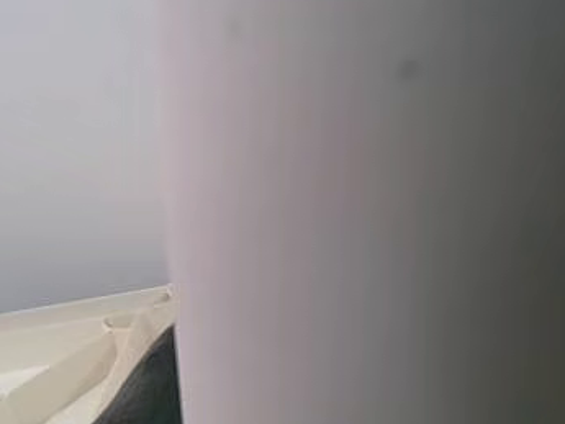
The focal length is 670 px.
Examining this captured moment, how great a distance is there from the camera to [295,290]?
0.05 metres

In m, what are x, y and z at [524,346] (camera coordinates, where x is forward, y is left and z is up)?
(0.048, -0.018, -0.010)

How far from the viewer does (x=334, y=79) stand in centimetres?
4.6

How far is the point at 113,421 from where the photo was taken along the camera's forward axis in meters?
0.07

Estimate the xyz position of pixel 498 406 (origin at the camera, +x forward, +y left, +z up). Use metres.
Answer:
(0.049, -0.017, -0.015)

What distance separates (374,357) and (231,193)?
1.7 cm

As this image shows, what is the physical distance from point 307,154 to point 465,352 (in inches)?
0.74

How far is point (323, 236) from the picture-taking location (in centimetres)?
4.9

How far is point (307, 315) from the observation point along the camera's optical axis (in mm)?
51

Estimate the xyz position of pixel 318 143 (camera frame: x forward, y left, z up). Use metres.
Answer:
(0.047, -0.003, 0.005)

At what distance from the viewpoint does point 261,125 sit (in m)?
0.05

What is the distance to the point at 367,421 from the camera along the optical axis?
5.1 cm

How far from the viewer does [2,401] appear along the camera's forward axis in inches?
15.42

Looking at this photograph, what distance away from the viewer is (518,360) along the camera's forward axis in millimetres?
48
